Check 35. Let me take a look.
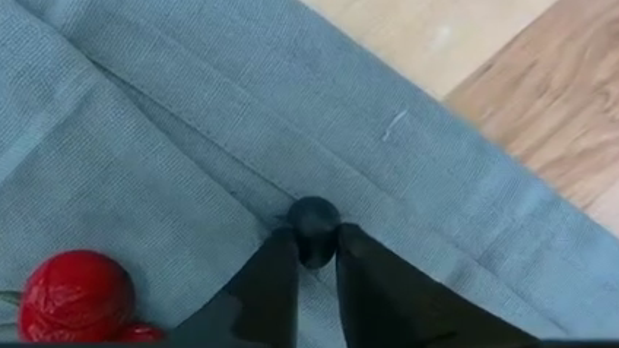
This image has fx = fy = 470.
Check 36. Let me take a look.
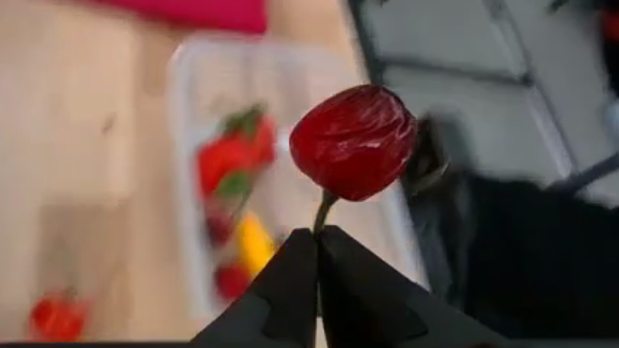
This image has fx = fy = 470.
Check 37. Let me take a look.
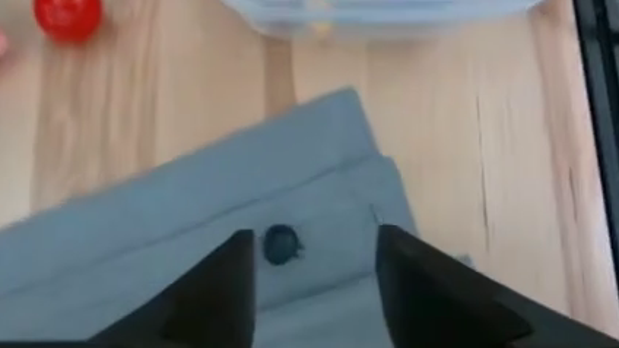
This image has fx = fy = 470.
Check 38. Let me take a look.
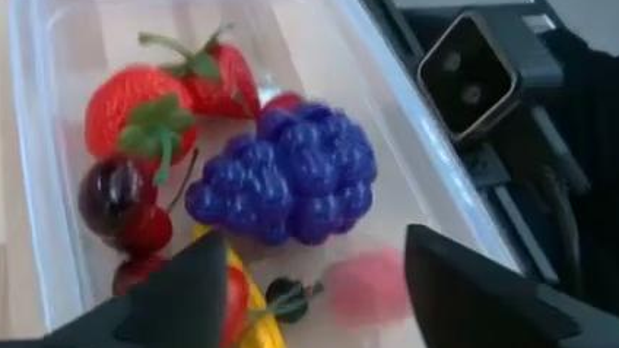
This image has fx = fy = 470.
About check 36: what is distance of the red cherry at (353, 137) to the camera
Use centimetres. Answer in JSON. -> {"value_cm": 10.6}
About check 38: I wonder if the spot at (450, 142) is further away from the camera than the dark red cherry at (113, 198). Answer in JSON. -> {"value": true}
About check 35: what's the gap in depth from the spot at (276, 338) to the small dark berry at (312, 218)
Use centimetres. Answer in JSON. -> {"value_cm": 4.4}
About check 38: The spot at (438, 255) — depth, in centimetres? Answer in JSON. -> {"value_cm": 9.1}
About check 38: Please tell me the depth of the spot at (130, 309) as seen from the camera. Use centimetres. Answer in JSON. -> {"value_cm": 6.6}
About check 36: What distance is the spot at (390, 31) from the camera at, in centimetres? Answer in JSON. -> {"value_cm": 205.7}
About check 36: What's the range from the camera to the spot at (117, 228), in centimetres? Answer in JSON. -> {"value_cm": 25.2}
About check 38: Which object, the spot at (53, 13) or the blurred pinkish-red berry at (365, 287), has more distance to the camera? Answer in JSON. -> {"value": "blurred pinkish-red berry at (365, 287)"}
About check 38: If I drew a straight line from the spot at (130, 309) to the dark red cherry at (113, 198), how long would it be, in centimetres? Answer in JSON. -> {"value_cm": 6.7}
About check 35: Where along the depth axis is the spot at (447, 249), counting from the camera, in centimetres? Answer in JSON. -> {"value_cm": 11.9}
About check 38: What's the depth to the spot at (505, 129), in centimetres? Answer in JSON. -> {"value_cm": 20.6}
